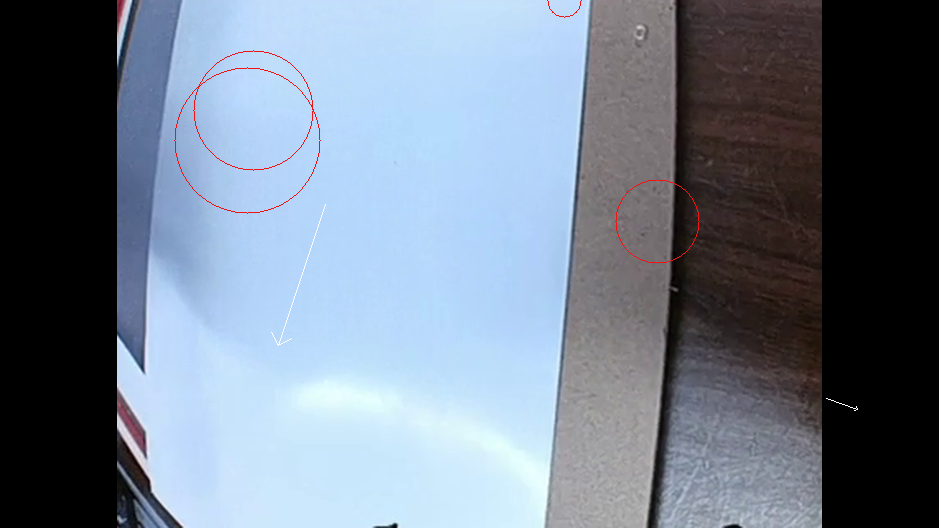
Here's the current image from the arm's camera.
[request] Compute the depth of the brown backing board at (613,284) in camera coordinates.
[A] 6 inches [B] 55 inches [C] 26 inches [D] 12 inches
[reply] A
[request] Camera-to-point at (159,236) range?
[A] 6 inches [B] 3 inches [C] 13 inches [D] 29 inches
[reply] C
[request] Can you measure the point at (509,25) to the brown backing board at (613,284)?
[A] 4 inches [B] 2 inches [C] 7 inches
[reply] A
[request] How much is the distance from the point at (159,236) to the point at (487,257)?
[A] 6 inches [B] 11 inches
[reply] B
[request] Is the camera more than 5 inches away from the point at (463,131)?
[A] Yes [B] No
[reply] A
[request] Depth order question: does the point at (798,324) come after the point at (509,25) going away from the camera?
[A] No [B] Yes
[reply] A
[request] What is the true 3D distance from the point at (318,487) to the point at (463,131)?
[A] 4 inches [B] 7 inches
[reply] B
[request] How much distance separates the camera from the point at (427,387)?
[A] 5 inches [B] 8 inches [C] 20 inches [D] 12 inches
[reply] B
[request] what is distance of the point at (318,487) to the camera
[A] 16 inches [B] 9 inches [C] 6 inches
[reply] B
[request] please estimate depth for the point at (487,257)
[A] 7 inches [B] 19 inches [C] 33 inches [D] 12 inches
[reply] A
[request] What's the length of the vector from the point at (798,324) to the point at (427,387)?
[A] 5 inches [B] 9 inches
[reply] A
